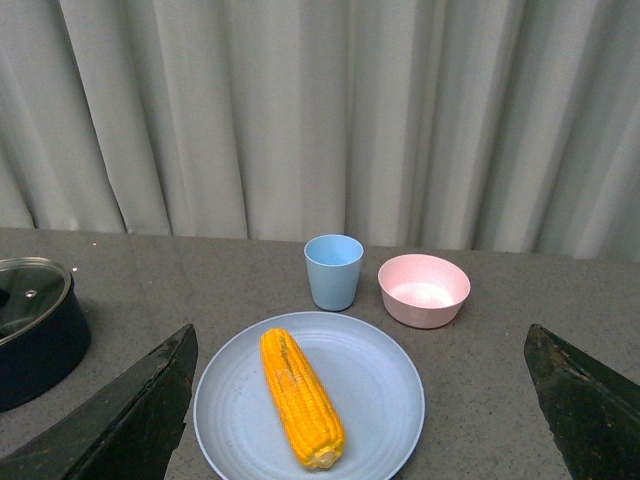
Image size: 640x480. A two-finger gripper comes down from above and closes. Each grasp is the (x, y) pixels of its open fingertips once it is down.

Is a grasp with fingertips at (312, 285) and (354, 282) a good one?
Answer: No

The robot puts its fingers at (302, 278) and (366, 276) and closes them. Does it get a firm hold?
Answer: Yes

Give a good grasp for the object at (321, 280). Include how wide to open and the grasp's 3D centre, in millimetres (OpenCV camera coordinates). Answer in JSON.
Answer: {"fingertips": [[301, 277], [366, 279]], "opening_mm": 85, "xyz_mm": [17, 44, 517]}

